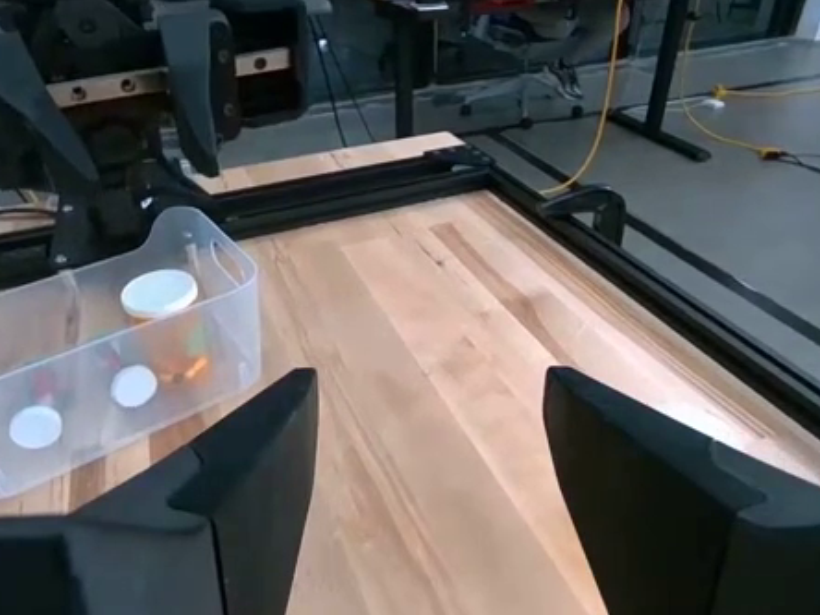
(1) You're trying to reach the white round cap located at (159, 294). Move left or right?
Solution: left
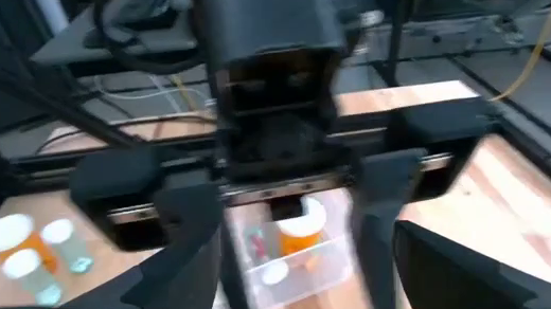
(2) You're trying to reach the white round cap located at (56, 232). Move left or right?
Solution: left
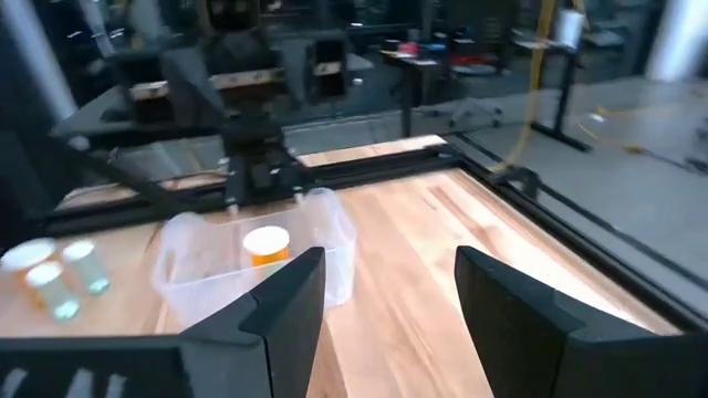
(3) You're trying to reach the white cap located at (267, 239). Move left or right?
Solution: left
